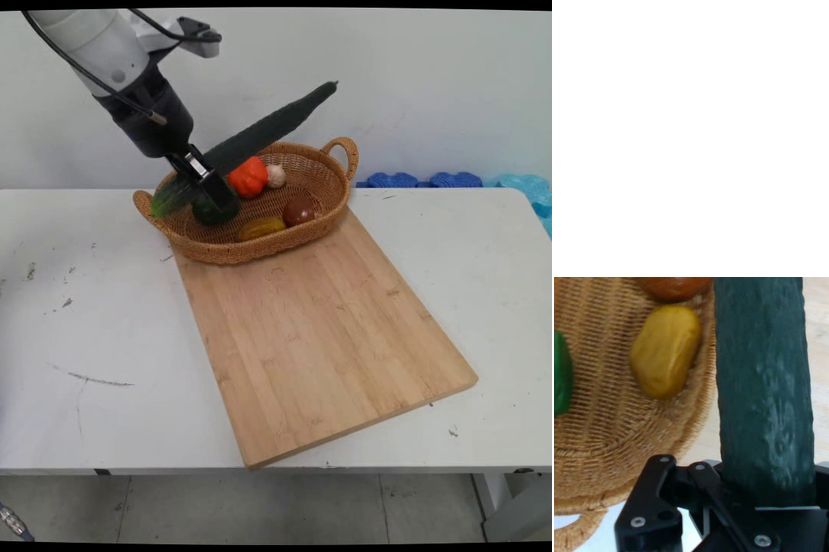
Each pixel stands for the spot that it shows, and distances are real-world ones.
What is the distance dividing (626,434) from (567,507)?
0.10 m

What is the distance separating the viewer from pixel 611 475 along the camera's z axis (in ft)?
1.13

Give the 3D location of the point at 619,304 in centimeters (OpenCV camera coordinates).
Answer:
(-7.6, -11.6, 36.7)

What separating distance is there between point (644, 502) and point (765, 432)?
52 mm

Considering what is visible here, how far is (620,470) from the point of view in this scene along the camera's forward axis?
1.147 ft

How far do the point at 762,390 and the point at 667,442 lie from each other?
21.4 cm

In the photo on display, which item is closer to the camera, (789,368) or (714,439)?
(789,368)

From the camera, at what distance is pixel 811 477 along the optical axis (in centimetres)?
13.8

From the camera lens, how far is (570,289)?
0.36m

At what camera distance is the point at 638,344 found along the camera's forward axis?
1.061 ft

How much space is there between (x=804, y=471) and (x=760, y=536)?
4.9 cm

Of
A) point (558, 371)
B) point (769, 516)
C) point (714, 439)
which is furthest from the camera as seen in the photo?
point (714, 439)

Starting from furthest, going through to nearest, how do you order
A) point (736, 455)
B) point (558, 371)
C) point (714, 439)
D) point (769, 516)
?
point (714, 439) > point (558, 371) > point (736, 455) > point (769, 516)

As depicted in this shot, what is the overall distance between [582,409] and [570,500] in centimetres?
9.5

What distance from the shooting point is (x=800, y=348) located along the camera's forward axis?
0.14m

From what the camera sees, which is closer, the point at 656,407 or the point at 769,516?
the point at 769,516

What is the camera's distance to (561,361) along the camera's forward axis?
12.45 inches

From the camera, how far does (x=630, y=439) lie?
35.9 centimetres

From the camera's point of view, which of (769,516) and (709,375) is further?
(709,375)

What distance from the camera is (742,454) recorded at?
0.14 m

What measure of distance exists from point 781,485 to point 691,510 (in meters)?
0.04

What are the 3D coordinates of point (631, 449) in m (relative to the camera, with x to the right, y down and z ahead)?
(-0.061, 0.036, 0.357)

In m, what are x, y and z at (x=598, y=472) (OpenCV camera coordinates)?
(-0.093, 0.057, 0.349)
